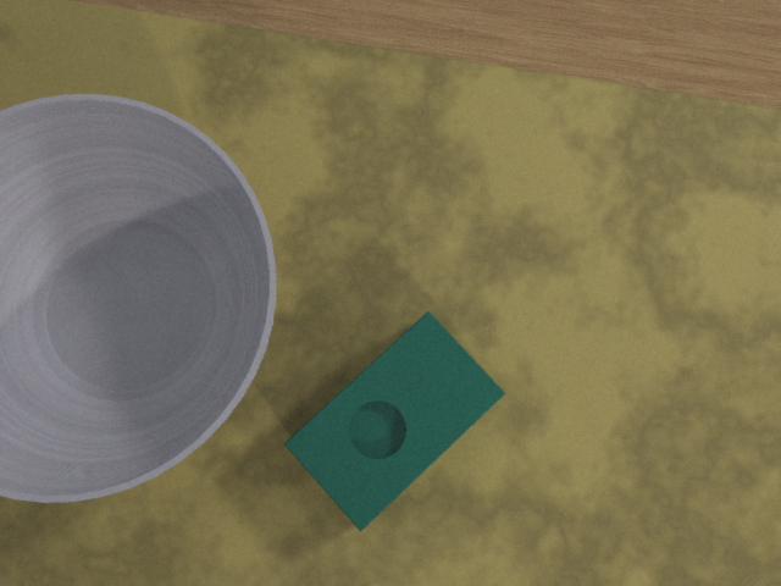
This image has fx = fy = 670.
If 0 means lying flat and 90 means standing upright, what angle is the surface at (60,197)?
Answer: 48 deg
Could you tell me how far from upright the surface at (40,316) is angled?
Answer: 50 deg
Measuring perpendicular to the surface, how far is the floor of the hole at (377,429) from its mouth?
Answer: 0.4 cm
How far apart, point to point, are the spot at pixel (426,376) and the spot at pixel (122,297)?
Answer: 12.7 cm
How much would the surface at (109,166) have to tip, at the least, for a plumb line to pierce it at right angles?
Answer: 51 deg
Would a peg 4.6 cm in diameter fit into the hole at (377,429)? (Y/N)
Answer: N
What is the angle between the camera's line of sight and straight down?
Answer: 9 deg
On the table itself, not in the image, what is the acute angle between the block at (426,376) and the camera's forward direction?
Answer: 47 deg
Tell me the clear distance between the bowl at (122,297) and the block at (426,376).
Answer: 2.7 cm
